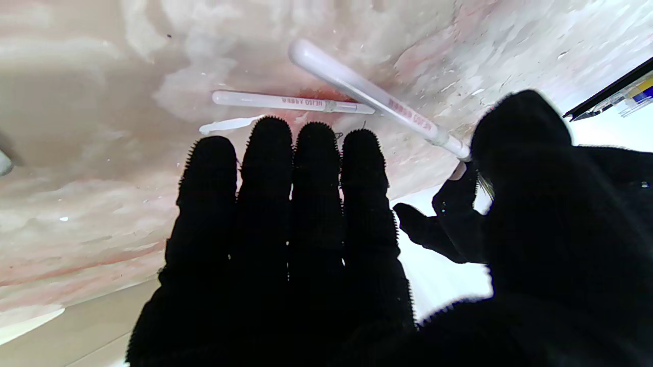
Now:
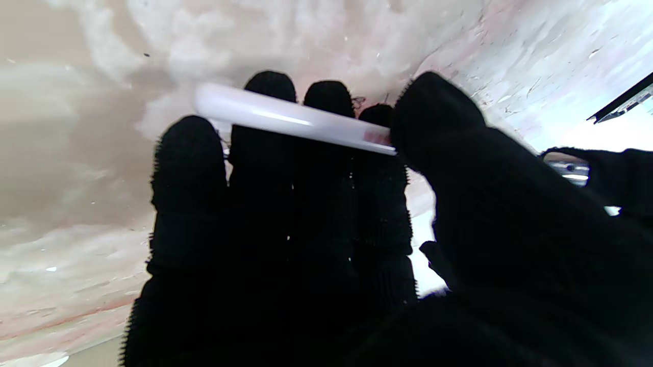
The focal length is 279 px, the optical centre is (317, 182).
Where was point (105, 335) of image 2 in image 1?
[100, 290]
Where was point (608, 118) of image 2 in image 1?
[584, 116]
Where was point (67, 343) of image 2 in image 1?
[65, 294]
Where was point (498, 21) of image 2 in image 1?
[469, 23]
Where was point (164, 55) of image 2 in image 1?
[182, 37]
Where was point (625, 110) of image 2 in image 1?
[601, 110]
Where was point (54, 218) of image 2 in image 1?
[74, 171]
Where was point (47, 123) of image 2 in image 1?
[82, 87]
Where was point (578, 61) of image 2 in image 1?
[547, 62]
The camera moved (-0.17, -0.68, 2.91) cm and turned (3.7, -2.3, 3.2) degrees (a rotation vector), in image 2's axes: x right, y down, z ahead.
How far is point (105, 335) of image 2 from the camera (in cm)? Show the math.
Same point in image 1: (100, 290)
Lens distortion: small
Corrected for the turn = (100, 290) rotated by (-3.7, 2.3, -3.2) degrees = (118, 319)
Shift in y = 319 - 335 = -16 px
Pixels from centre = 319 - 182 = 137 px
Depth = (focal length × move down - pixels from centre × move ahead) / shift = (279 × (-0.68) - 137 × 2.91) / (-16) = (-189.72 - 398.67) / (-16) = -588.39 / (-16) = 36.8 cm
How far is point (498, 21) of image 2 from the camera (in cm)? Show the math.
Same point in image 1: (469, 23)
Lens distortion: small
Corrected for the turn = (469, 23) rotated by (-3.7, 2.3, -3.2) degrees = (470, 35)
Shift in x = 470 - 498 = -28 px
Pixels from centre = 470 - 317 = 153 px
Depth = (focal length × move right - pixels from centre × move ahead) / shift = (279 × (-0.17) - 153 × 2.91) / (-28) = (-47.43 - 445.23) / (-28) = -492.66 / (-28) = 17.6 cm
